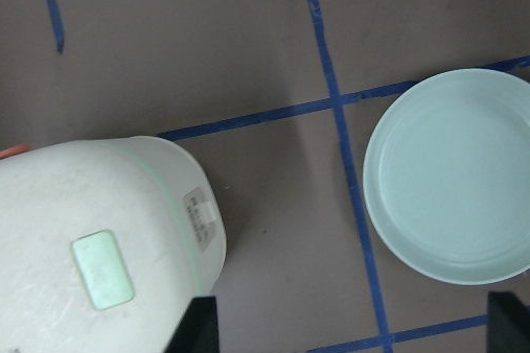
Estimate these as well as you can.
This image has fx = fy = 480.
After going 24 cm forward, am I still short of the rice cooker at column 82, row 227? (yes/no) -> no
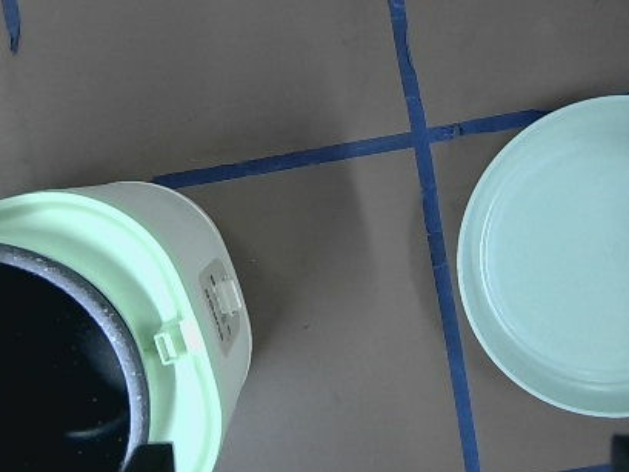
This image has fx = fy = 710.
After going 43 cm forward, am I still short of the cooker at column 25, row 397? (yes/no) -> no
